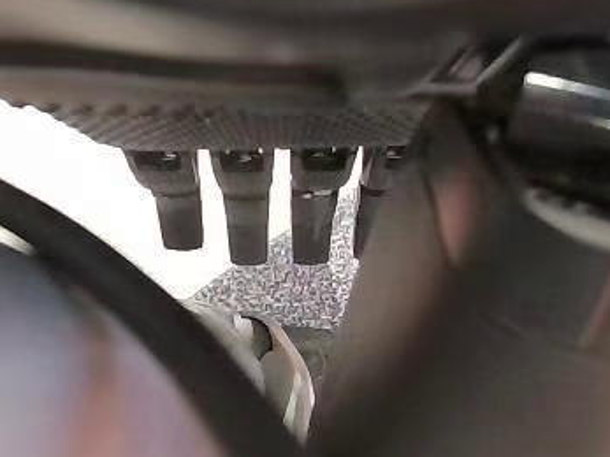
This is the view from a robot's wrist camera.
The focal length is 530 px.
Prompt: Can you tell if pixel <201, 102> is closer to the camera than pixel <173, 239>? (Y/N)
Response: Y

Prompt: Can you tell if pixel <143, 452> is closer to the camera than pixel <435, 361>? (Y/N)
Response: N

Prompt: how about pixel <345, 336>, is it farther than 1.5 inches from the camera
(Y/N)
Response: Y

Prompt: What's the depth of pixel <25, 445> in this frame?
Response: roughly 2.6 inches

